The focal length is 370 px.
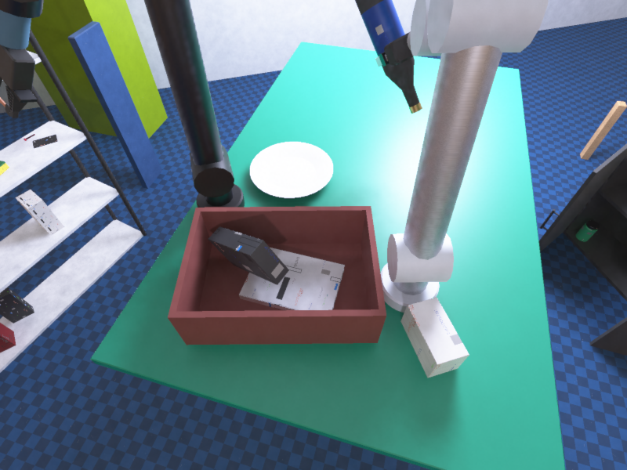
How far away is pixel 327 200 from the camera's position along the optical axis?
984 mm

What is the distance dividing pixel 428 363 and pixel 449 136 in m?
0.406

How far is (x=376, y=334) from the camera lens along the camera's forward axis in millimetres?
708

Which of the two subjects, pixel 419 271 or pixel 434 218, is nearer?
pixel 434 218

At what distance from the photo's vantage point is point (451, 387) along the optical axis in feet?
2.250

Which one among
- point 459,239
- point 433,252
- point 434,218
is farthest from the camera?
point 459,239

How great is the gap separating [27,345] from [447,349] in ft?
5.795

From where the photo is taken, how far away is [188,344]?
0.736 meters

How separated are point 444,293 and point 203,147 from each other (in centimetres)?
60.4

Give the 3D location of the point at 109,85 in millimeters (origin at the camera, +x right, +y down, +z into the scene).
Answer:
(-964, -705, 1754)

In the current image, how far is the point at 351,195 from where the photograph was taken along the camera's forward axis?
3.264 ft

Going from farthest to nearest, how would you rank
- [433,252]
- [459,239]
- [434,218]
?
[459,239], [433,252], [434,218]

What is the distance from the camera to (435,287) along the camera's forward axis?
77.7cm

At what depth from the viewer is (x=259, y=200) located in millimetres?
983

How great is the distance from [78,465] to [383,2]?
1.748 m

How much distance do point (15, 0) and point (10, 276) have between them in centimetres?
132.1

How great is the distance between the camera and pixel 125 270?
72.62 inches

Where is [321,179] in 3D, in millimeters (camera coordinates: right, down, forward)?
(22, -151, 1014)

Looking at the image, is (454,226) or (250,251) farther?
(454,226)

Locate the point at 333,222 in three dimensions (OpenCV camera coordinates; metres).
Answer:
(0.045, -0.029, 0.830)

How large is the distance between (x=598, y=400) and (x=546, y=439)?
3.733 feet

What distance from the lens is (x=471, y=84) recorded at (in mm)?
468
